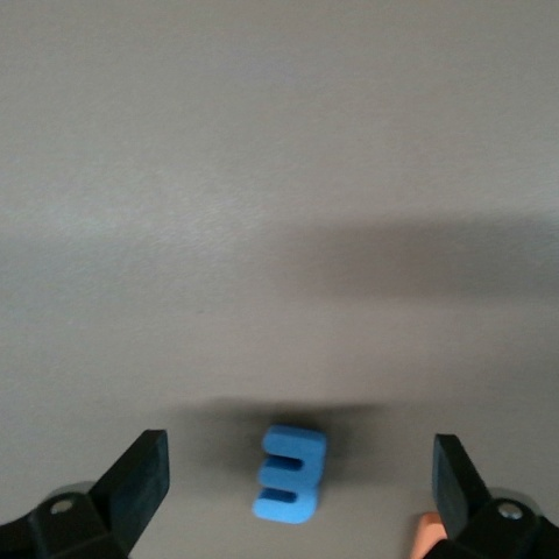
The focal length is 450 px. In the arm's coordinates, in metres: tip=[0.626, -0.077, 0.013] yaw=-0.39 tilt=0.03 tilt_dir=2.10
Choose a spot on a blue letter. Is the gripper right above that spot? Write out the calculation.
Blue letter: at (291, 473)
Going straight down, the gripper lands at: (303, 442)
Gap right in the image ≈ -0.005 m
Gap up in the image ≈ -0.013 m
Image right, in the arm's axes = (cos(yaw), sin(yaw)) = (cos(-0.39), sin(-0.39)) = (0.925, -0.380)
Image up, in the arm's axes = (-sin(yaw), cos(yaw)) = (0.380, 0.925)
Move = gap right × image right + gap up × image up = -0.005 × (0.925, -0.380) + (-0.013) × (0.380, 0.925) = (-0.010, -0.010) m
New position = tip + move = (0.626, -0.077) + (-0.010, -0.010) = (0.616, -0.087) m
Length of the move = √((-0.010)² + (-0.010)²) = 0.014 m
Lined up (within 0.02 m)? 0.014 < 0.02, so yes
